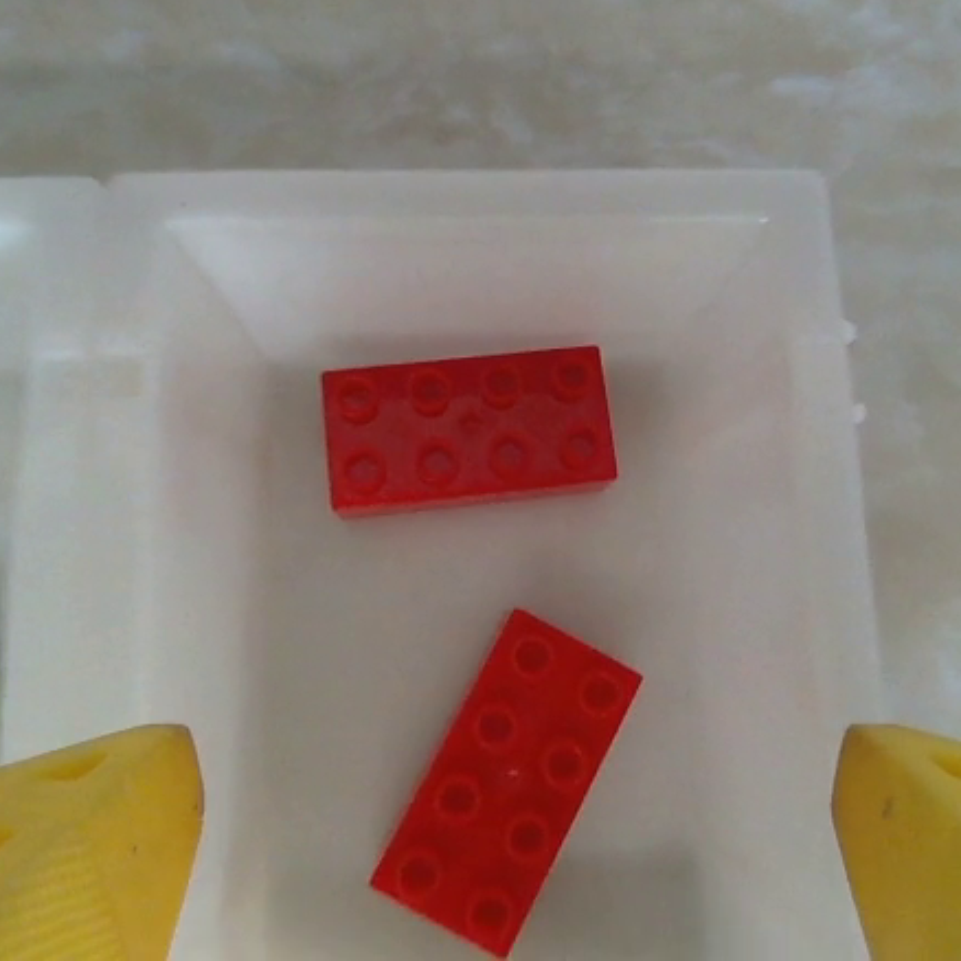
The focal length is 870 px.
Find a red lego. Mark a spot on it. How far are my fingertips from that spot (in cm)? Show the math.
Where the fingertips would meet: at (519, 769), depth: about 9.3 cm
Red lego: at (466, 861), depth: about 17.2 cm
Forward = object depth - fingertip depth = 17.2 - 9.3 = 7.9 cm
Right of the fingertips: about -1.0 cm
Down from the fingertips: about 4.8 cm
Distance = sqrt(forward^2 + right^2 + down^2) = sqrt(7.9^2 + (-1.0)^2 + 4.8^2) = 9.3 cm
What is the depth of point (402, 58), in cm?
23.5
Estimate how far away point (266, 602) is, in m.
0.199
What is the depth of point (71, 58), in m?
0.230
